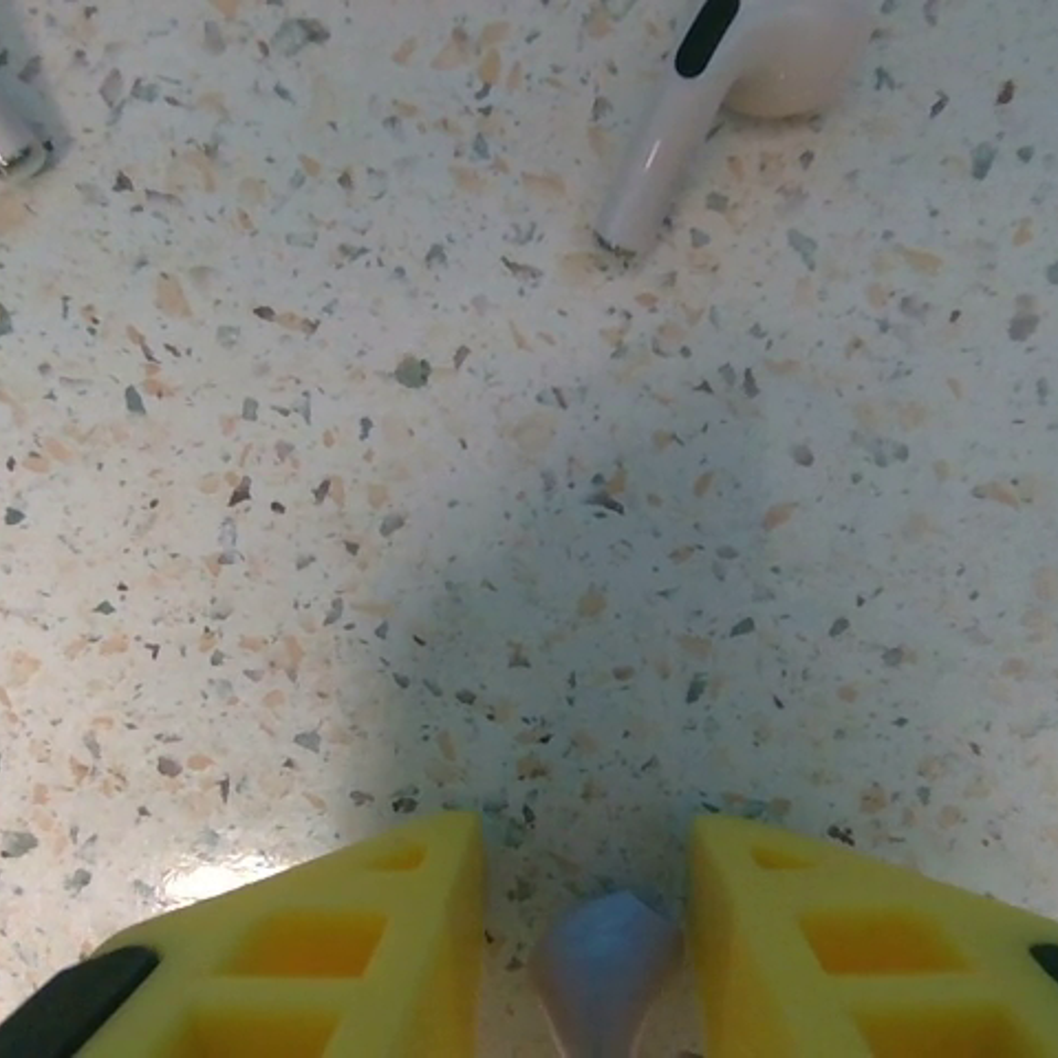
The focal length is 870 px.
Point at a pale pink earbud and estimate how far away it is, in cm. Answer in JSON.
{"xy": [792, 56], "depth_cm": 7.9}
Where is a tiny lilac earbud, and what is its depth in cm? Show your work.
Pixel: (609, 970)
Endpoints: (538, 948), (651, 998)
Apparent size = √((651 − 538)² + (998 − 948)²) = 124 px
Actual size ≈ 1.3 cm
Distance = focal length × actual size / apparent size = 870 × 1.3 / 124 = 9.1 cm
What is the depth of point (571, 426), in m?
0.090
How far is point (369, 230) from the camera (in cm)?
9.0
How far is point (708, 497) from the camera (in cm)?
9.0
